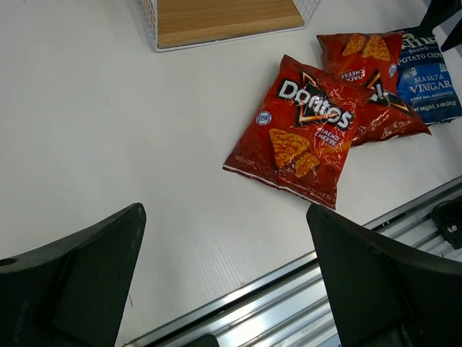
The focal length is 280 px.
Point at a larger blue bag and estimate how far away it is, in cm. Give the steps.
Pixel: (426, 88)
Edge pixels: (403, 29), (438, 122)
Apparent size = sqrt((438 - 403)**2 + (122 - 29)**2) = 99 px
Real size ~ 20.2 cm
Distance from the camera = focal length * real size / apparent size = 280 * 20.2 / 99 = 57.1 cm
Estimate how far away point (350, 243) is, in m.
0.101
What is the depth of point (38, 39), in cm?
41.4
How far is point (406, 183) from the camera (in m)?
0.490
